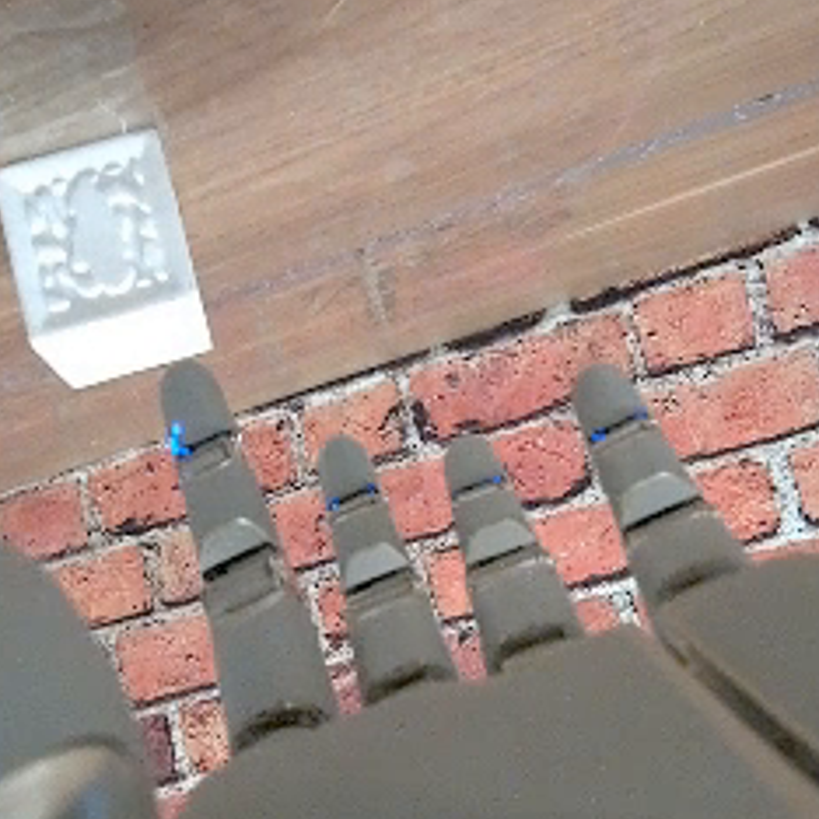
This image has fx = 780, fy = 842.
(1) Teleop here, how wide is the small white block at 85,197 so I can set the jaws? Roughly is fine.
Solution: 5 cm.
